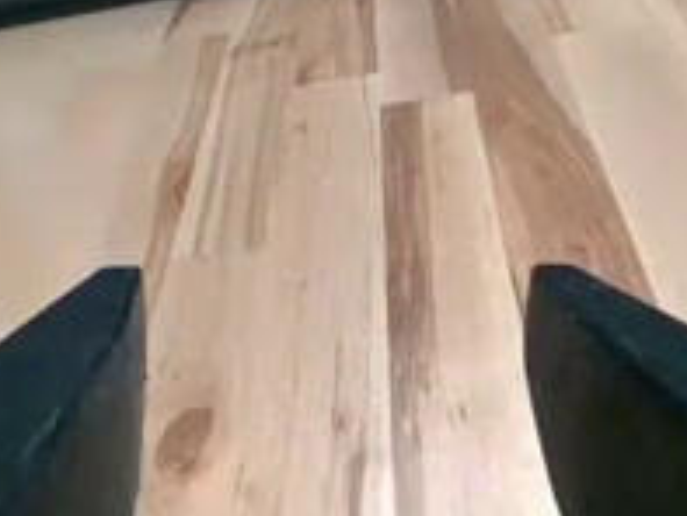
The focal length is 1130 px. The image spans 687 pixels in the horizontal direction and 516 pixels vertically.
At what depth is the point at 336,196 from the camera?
477 mm

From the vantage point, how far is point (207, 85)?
0.60 m

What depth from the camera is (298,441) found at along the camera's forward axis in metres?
0.35

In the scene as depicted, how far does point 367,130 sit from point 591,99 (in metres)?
0.10

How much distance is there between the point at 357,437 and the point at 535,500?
0.06 meters

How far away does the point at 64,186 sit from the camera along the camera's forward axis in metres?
0.53

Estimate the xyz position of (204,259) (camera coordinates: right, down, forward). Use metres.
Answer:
(-0.057, 0.000, 0.455)

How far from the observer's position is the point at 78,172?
541mm

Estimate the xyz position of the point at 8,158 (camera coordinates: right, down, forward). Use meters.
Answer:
(-0.174, -0.052, 0.573)

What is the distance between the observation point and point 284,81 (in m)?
0.59

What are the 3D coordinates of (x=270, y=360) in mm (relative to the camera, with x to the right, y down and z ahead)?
(-26, 34, 391)

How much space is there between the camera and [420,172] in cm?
48.2

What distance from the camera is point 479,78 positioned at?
551 millimetres

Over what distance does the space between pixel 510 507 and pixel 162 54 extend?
41.8cm

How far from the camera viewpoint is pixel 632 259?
1.322 feet

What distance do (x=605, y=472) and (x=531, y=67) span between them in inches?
18.58
